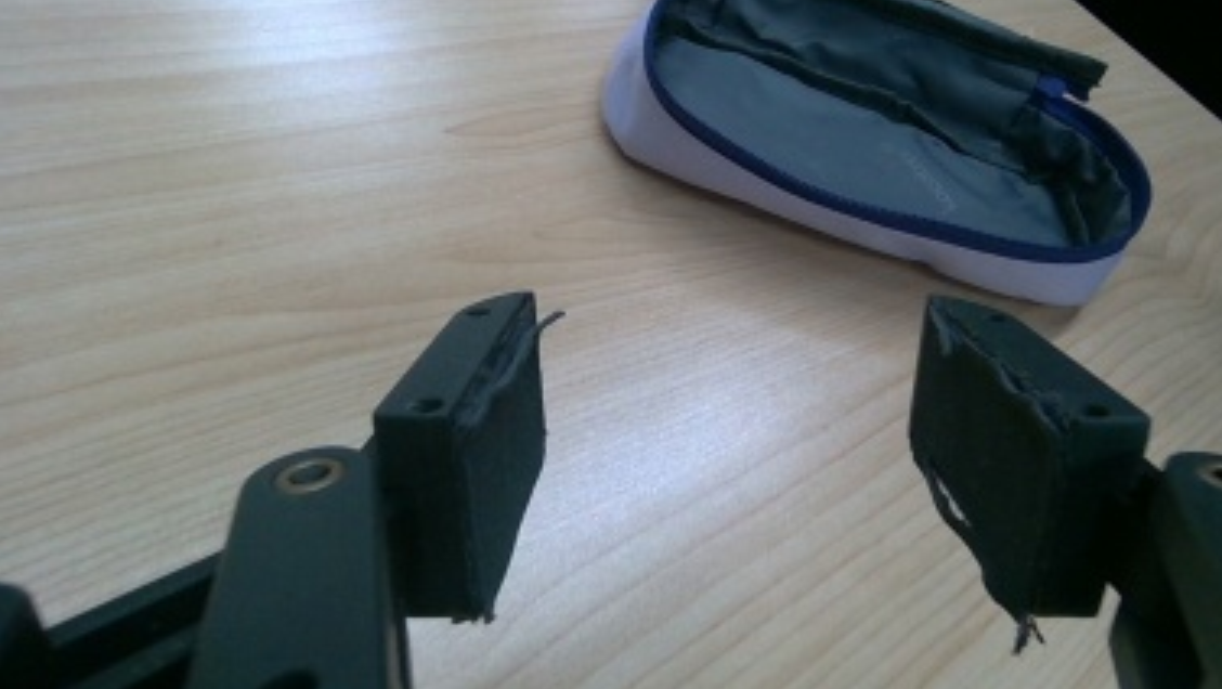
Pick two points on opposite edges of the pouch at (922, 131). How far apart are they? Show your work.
Real size ≈ 20.8 cm
Endpoints: (639, 27), (1145, 214)
Size in pixels = √((1145 − 639)² + (214 − 27)²) = 539 px
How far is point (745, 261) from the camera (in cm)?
25.8
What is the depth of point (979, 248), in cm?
24.5
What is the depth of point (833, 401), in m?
0.234
